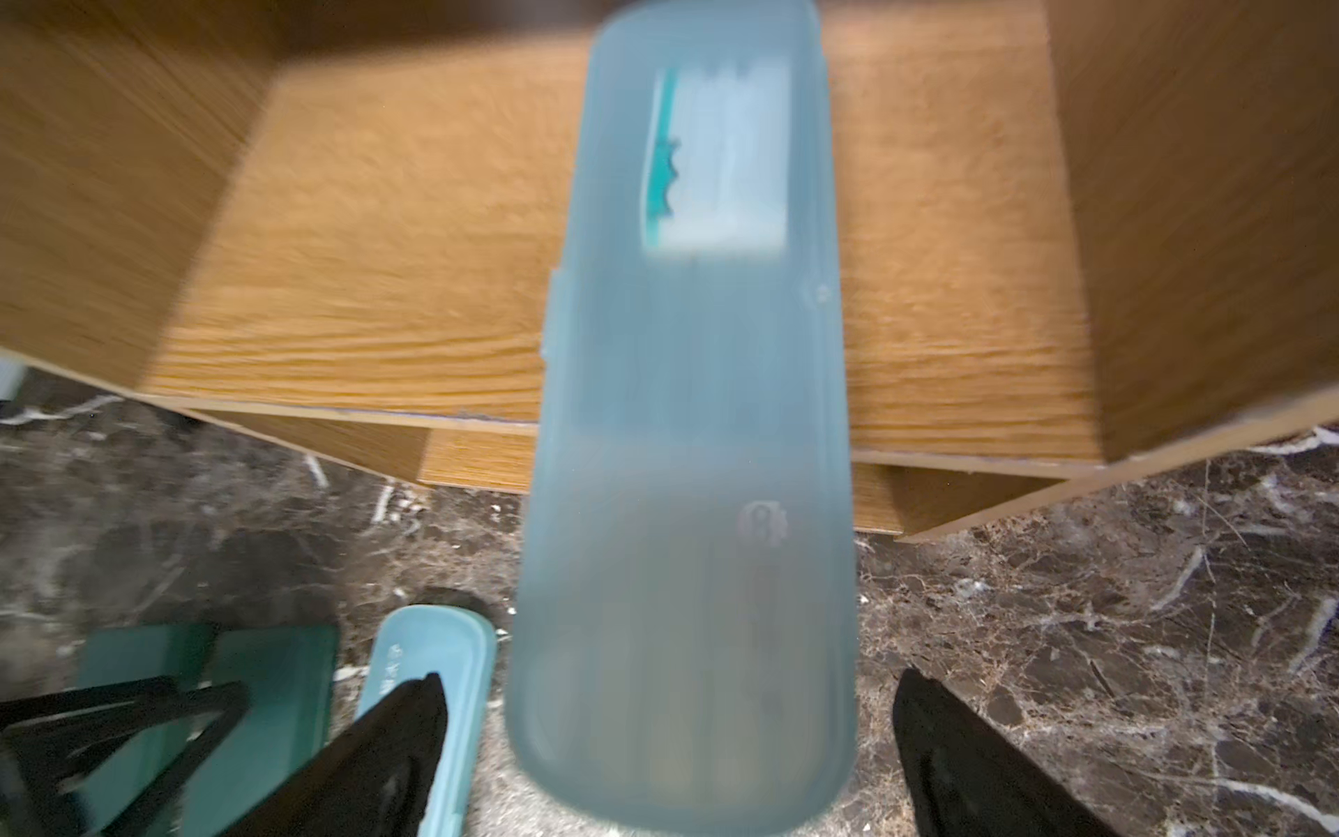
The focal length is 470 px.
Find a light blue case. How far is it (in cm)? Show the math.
Location: (694, 515)
Endpoints: (542, 414), (846, 417)
Size in the image = √((846 - 542)² + (417 - 414)²) = 304 px
True size ≈ 7.5 cm
Distance from the camera = focal length × true size / size in the image = 470 × 7.5 / 304 = 11.6 cm
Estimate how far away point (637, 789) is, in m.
0.095
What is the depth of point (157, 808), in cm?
19.3
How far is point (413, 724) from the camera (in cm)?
8.4
